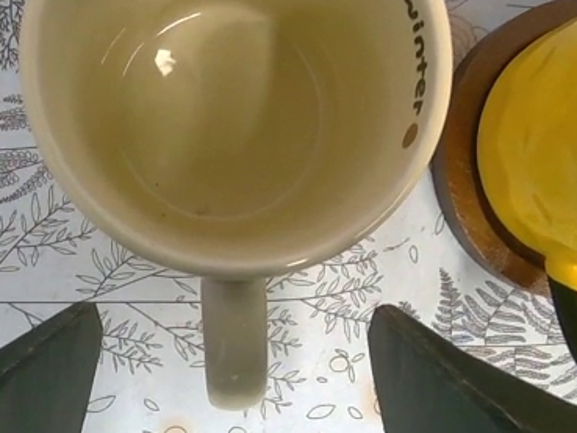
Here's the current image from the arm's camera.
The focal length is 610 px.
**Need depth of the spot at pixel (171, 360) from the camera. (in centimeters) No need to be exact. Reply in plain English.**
Looking through the camera, the spot at pixel (171, 360) is about 21 centimeters away.

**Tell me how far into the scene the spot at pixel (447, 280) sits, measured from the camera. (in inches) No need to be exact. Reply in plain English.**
Relative to the camera, the spot at pixel (447, 280) sits at a depth of 9 inches.

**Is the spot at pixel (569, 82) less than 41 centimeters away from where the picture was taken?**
yes

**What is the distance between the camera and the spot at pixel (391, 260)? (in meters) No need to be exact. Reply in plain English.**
From the viewpoint of this photo, the spot at pixel (391, 260) is 0.22 meters away.

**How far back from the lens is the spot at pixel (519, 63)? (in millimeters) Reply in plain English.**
From where the picture was taken, the spot at pixel (519, 63) is about 204 millimeters away.

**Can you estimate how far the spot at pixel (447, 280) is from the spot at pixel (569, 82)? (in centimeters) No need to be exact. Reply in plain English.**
Going straight from the spot at pixel (569, 82) to the spot at pixel (447, 280) covers 9 centimeters.

